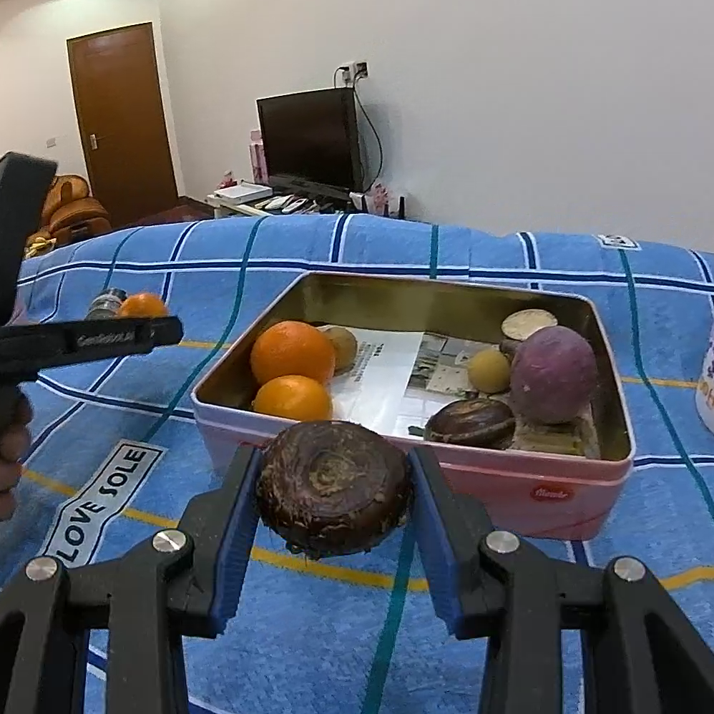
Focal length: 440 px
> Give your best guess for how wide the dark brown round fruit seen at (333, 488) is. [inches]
1.5 inches.
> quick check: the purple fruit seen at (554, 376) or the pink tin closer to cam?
The pink tin.
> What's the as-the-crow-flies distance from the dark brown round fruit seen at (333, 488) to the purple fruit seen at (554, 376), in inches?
5.8 inches.
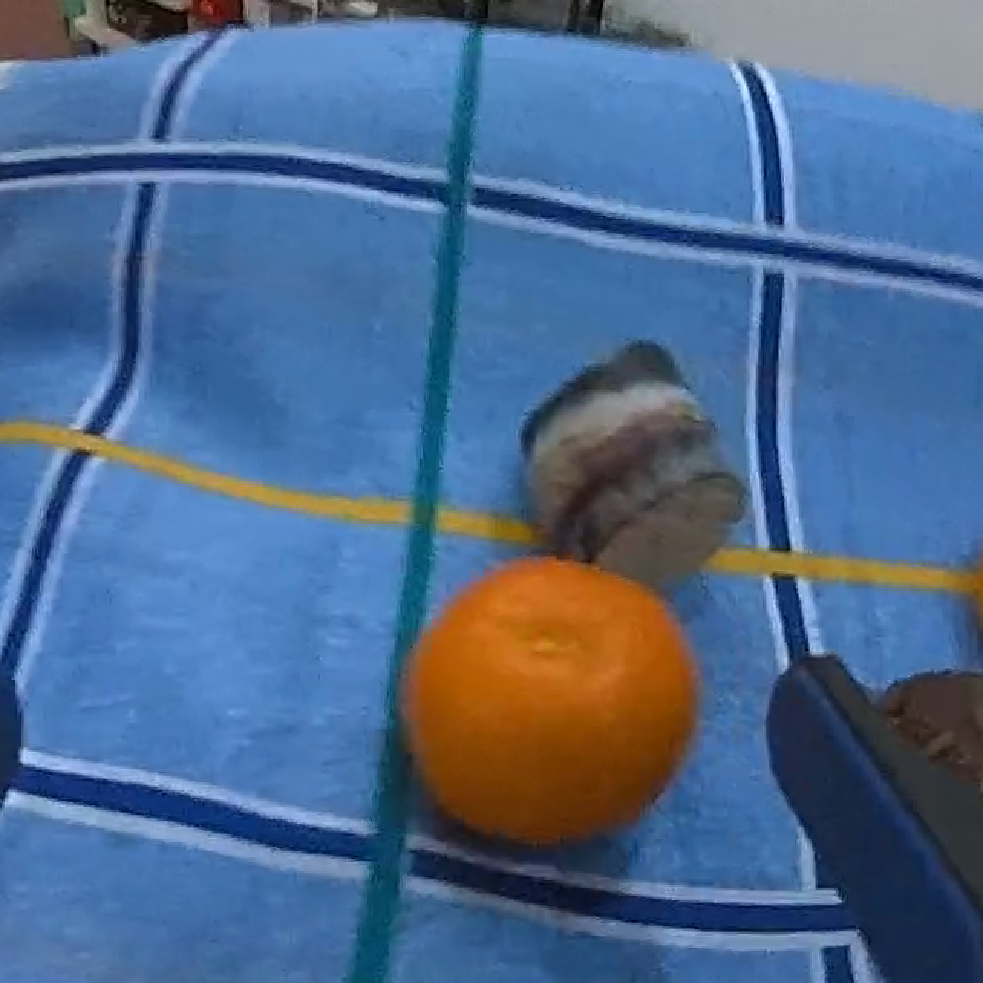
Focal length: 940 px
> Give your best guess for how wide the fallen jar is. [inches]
1.6 inches.
